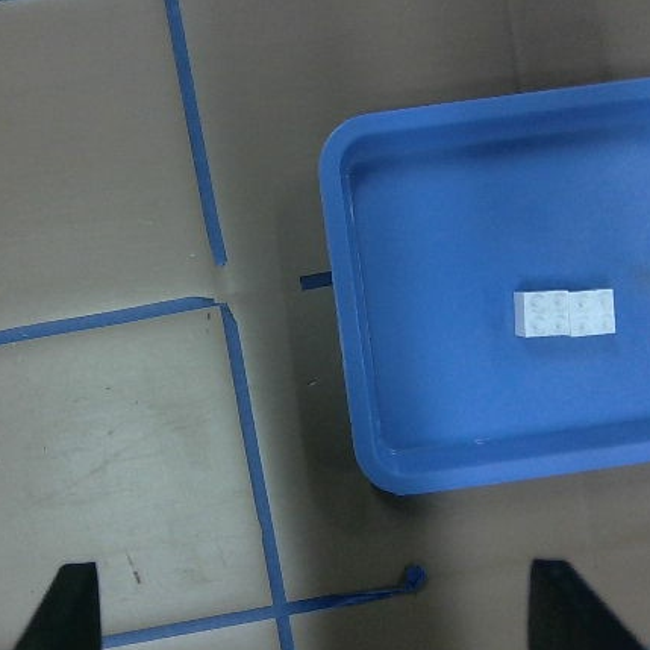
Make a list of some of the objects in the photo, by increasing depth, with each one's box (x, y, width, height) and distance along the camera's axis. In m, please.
- white block: [514, 291, 56, 47]; 0.497 m
- white block: [568, 289, 47, 47]; 0.498 m

